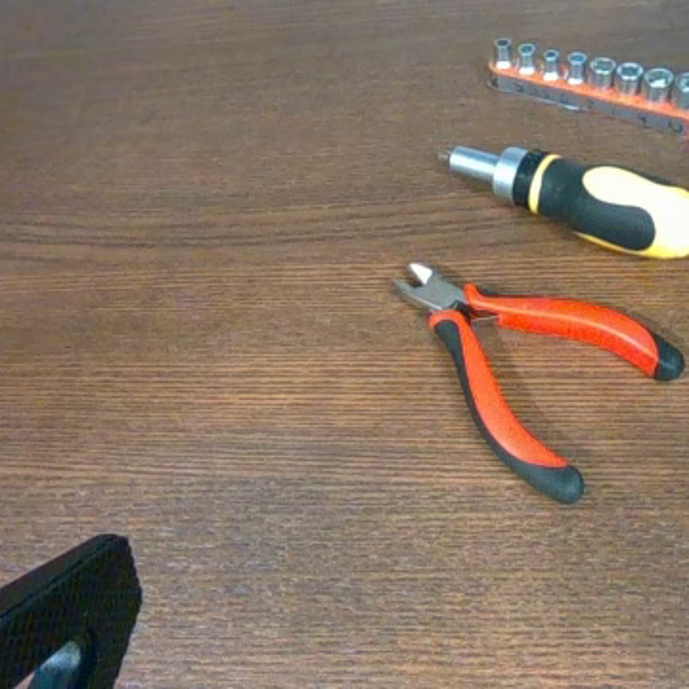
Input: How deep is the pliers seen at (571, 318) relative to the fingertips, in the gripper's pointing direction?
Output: 0.134 m.
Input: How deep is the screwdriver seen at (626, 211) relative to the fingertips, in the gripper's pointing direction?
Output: 0.155 m.
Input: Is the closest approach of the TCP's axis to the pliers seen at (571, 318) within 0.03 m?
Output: No.
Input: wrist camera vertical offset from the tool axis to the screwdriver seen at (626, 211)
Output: 0.017 m up.
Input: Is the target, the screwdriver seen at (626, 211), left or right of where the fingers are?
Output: Right.
